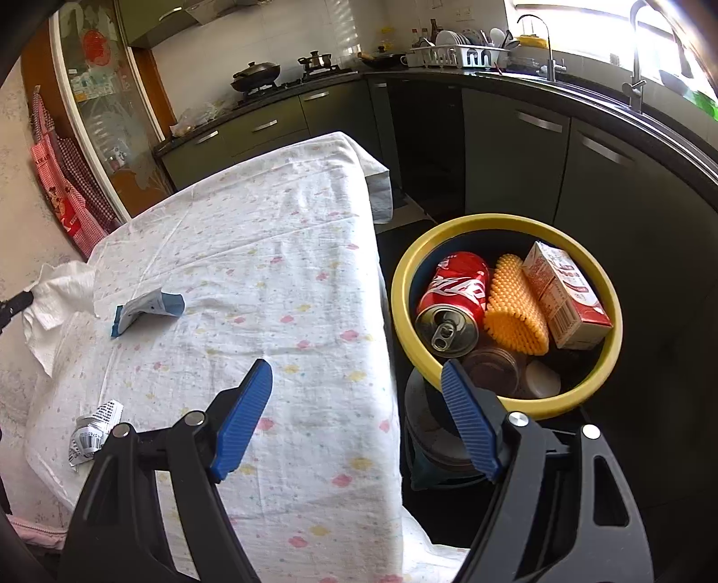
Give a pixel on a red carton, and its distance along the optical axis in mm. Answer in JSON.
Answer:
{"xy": [562, 295], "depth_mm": 189}

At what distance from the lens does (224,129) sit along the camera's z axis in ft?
3.90

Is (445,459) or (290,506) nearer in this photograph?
(290,506)

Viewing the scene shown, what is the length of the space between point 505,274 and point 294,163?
334 mm

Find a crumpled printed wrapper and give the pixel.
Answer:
(92, 433)

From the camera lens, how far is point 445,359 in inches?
8.60

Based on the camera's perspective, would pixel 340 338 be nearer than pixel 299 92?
Yes

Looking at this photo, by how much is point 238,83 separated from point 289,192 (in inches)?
59.52

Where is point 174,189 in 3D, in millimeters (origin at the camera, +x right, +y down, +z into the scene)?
(-1087, -631, 1309)

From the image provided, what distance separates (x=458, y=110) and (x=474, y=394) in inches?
35.06

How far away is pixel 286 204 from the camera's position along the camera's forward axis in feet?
1.00

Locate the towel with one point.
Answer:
[54, 301]

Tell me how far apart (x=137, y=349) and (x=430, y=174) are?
1.17m

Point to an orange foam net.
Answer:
(514, 309)

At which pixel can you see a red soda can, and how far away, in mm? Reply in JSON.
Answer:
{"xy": [453, 301], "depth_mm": 210}

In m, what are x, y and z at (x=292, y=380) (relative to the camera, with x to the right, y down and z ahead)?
(-0.037, 0.051, 0.155)

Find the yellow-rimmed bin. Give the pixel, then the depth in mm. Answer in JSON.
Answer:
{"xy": [508, 225], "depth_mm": 279}

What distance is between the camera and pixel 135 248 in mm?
363

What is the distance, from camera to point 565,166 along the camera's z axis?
413mm

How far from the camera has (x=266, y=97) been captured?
116.9 cm

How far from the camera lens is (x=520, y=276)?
0.25m

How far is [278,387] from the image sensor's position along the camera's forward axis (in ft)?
0.50

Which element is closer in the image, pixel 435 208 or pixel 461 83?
pixel 461 83
